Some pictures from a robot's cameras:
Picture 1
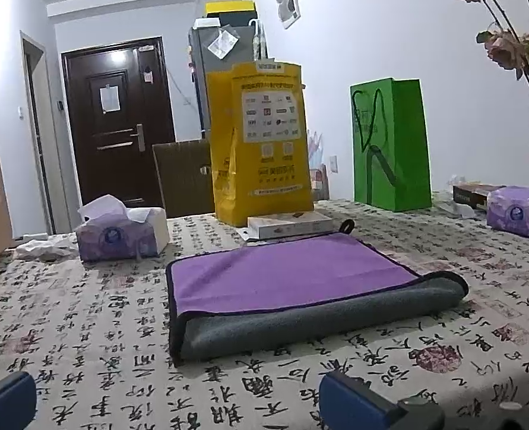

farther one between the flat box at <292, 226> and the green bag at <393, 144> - the green bag
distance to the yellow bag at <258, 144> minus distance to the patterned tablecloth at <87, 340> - 43.0 cm
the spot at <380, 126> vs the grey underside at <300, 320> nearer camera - the grey underside at <300, 320>
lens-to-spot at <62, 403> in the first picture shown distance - 28.8 cm
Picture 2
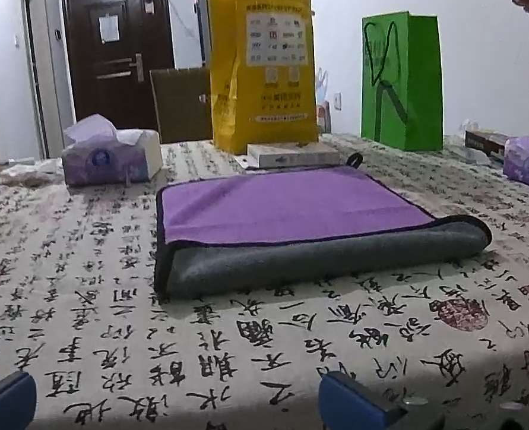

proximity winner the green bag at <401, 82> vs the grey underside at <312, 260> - the grey underside
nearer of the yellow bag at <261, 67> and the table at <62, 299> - the table
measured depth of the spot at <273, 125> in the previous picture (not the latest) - 82.8 cm
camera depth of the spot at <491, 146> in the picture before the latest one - 112.3 cm
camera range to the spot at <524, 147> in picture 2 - 61.5 cm
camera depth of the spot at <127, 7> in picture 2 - 443.5 cm
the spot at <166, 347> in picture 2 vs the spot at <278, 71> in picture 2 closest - the spot at <166, 347> in picture 2
